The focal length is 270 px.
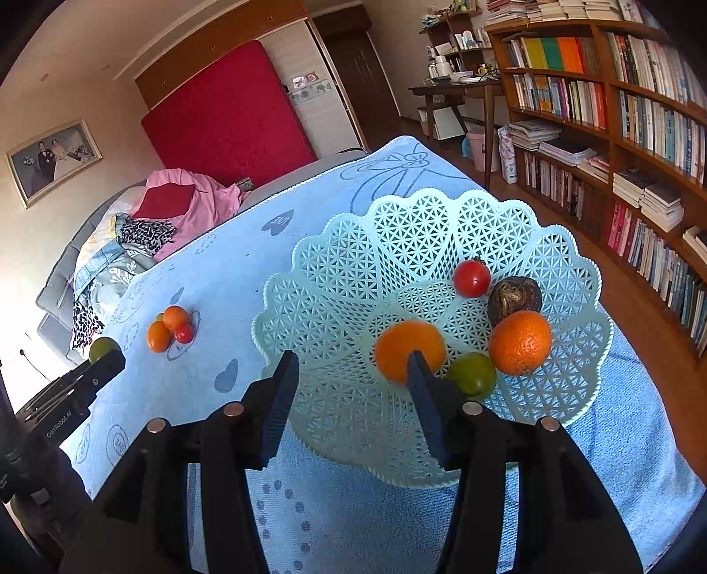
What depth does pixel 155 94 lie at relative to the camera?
7.100 feet

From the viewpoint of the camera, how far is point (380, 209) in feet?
0.74

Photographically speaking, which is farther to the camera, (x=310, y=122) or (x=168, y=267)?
(x=310, y=122)

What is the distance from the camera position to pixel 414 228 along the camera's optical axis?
8.98 inches

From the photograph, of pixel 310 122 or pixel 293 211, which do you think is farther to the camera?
pixel 310 122

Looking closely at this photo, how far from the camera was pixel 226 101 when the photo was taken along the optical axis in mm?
2266

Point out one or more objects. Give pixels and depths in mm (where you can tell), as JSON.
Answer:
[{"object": "dark brown fruit", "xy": [515, 299], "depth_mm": 148}, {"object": "basket", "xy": [353, 273], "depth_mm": 225}, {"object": "red tomato", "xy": [471, 277], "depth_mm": 182}, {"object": "orange fruit", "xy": [409, 349]}, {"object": "green fruit", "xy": [471, 375], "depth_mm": 129}]

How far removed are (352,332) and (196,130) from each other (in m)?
3.43

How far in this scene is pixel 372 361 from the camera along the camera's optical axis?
18.2 centimetres

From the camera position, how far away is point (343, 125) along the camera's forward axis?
9.585 feet

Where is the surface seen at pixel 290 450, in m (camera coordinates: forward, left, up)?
(0.163, 0.042, -0.113)

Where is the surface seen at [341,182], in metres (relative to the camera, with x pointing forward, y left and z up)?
(0.441, 0.015, 0.183)

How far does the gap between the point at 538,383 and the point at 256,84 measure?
328.1cm

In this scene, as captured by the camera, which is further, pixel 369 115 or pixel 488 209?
pixel 369 115

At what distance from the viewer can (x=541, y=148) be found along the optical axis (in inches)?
43.48

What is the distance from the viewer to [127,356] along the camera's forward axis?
0.33 metres

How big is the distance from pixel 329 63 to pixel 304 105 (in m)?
0.65

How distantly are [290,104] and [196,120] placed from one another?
114.7 cm
